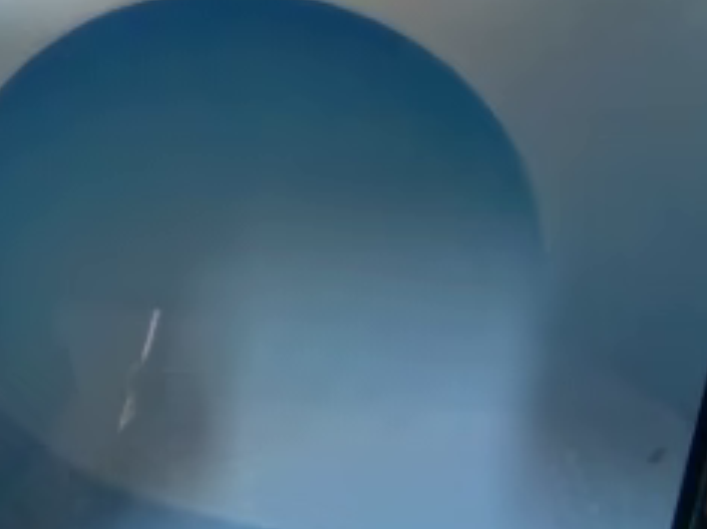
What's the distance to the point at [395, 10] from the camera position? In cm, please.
7 centimeters from the camera.

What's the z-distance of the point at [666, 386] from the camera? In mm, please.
Roughly 81 millimeters.

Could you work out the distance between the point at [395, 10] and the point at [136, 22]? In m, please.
roughly 0.02 meters

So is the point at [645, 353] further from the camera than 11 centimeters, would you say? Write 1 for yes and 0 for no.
0

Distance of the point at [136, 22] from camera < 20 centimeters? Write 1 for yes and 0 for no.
1

